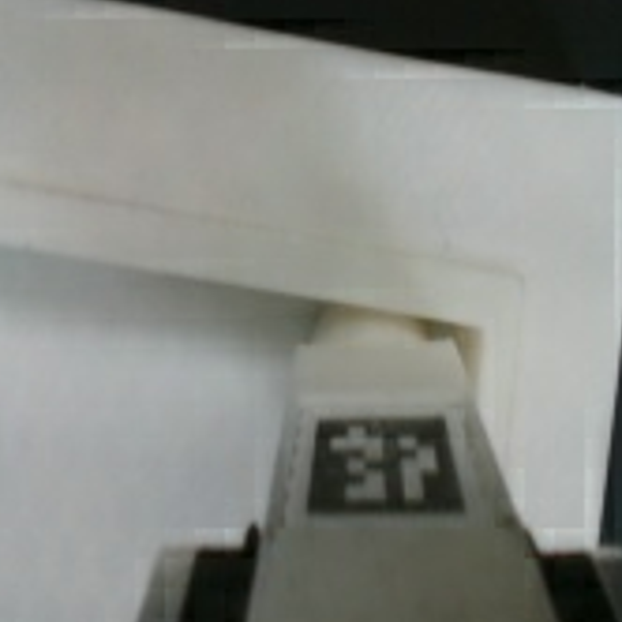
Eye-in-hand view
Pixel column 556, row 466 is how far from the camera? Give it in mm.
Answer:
120 millimeters
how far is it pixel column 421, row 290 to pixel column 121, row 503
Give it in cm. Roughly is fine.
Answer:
8 centimeters
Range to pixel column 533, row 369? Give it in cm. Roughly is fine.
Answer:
12 centimeters
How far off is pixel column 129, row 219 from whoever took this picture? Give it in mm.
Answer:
116 millimeters
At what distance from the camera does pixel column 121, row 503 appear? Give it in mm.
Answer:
152 millimeters
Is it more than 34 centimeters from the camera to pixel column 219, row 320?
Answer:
no
